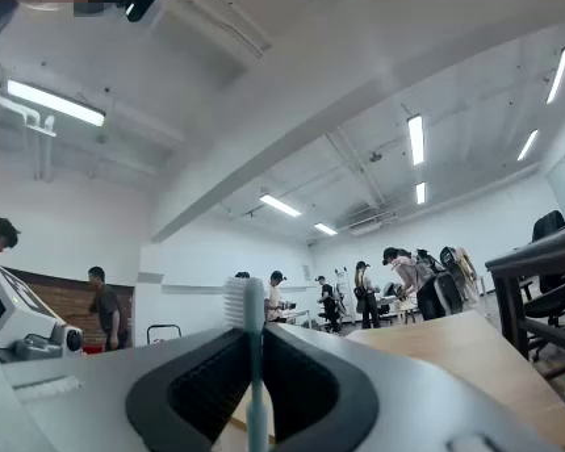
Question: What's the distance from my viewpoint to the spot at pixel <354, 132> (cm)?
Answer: 289.1cm

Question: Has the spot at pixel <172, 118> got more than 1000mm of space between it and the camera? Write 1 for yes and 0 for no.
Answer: 1

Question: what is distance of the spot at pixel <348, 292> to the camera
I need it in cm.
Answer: 508.5cm

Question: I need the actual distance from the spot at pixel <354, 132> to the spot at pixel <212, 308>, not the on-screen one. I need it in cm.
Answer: 365.0cm

